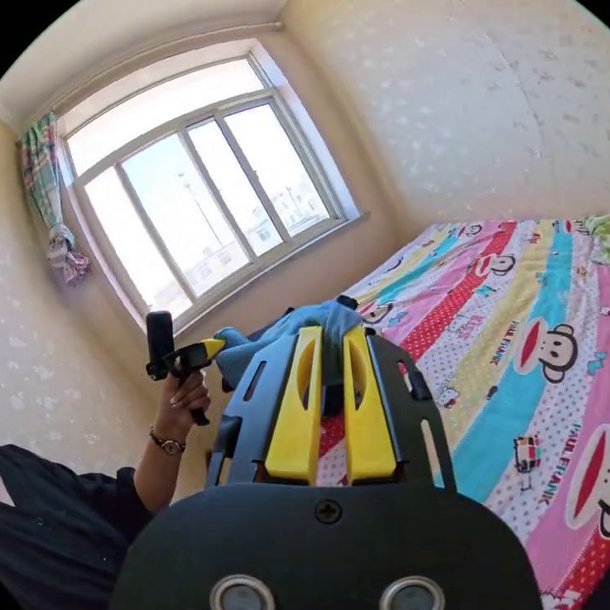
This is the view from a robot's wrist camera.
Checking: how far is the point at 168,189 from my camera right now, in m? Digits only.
1.35
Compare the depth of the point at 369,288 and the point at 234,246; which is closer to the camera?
point at 369,288
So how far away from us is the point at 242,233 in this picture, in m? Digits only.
1.57
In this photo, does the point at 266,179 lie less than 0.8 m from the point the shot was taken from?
no
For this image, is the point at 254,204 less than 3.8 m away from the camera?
yes
